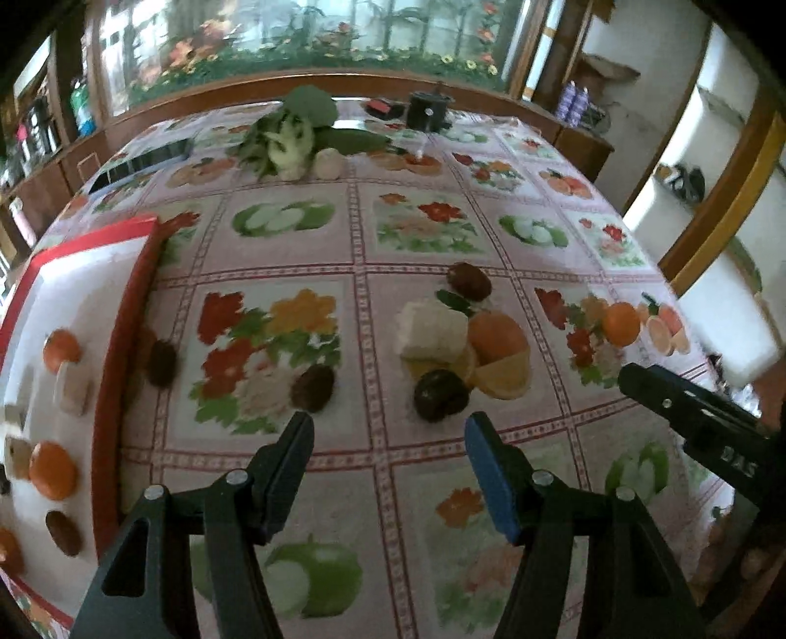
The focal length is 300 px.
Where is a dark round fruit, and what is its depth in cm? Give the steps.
Position in the image: (440, 401)
Endpoints: (414, 407), (463, 382)
Size in pixels = sqrt((463 - 414)^2 + (407 - 382)^2) = 55 px
Real size: about 2.8 cm
Depth = focal length * real size / size in pixels = 300 * 2.8 / 55 = 15.3 cm
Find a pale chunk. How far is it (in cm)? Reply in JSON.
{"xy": [432, 331], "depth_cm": 15.6}
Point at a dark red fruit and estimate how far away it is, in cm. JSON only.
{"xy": [469, 280], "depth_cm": 19.2}
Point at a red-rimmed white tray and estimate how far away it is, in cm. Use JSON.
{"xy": [133, 295], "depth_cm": 13.8}
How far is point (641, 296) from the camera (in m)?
0.236
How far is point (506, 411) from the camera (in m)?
0.162
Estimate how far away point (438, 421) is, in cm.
15.4
